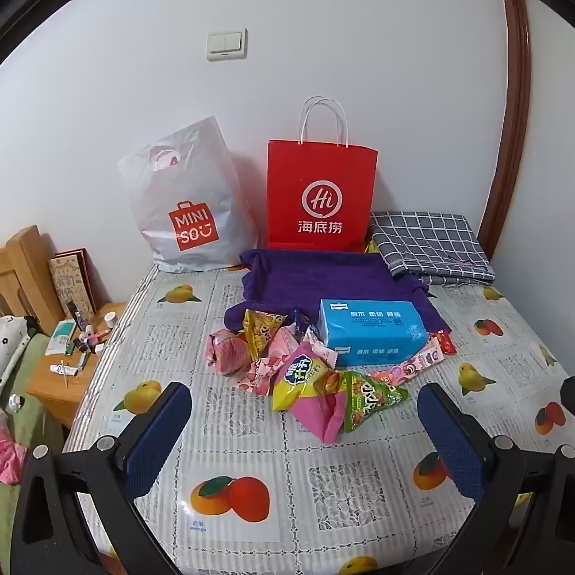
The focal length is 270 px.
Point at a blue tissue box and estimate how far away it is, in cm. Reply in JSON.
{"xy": [369, 332], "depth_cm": 36.6}
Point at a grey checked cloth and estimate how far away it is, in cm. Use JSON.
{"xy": [436, 246], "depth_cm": 64.4}
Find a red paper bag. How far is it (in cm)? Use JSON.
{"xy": [320, 184], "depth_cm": 51.7}
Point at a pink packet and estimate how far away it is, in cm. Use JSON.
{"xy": [428, 356], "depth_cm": 36.8}
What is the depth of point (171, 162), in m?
0.39
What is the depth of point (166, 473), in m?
0.23
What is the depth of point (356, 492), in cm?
24.0
